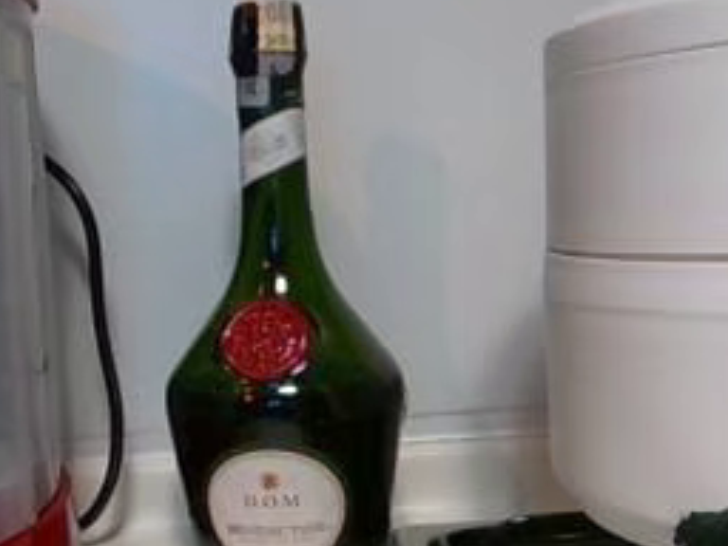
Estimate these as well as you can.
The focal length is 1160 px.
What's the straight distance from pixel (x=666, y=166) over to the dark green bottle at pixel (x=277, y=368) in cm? 17.4 centimetres
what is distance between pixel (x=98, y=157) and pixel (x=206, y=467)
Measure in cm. 17.4 centimetres
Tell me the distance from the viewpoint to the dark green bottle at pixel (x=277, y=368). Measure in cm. 46.1 centimetres
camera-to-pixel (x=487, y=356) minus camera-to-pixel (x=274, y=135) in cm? 9.4 centimetres
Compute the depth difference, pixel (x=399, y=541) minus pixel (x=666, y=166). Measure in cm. 15.3 centimetres
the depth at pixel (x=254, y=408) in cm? 45.8 centimetres
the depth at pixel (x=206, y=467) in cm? 46.6 centimetres
